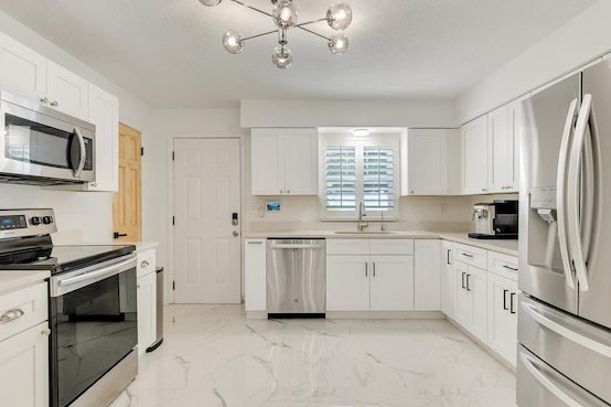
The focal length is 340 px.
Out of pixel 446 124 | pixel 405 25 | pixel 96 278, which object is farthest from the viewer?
pixel 446 124

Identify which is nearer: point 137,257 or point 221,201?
point 137,257

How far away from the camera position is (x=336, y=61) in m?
2.78

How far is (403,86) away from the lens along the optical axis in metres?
3.43

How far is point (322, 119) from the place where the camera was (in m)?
3.88

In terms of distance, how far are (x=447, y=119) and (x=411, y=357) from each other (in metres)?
2.60

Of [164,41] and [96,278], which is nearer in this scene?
[96,278]

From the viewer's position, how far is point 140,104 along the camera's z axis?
386 centimetres

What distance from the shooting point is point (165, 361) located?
8.56 feet

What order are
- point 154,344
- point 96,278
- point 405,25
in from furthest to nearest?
point 154,344, point 405,25, point 96,278

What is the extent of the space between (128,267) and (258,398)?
117cm

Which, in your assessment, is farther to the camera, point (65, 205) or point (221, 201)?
point (221, 201)

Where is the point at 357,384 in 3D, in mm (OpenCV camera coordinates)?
(348, 1203, 2294)

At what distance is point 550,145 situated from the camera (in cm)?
158

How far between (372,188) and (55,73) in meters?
3.23

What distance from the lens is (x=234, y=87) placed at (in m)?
3.41

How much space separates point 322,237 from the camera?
3613 millimetres

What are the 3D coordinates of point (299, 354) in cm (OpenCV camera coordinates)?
(-5, 121, 275)

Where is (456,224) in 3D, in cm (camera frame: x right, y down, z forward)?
(183, 25, 419)

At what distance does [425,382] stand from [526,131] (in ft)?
5.57

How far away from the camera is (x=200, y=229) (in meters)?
4.20

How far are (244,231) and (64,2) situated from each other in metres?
2.78

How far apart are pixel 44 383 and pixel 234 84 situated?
107 inches
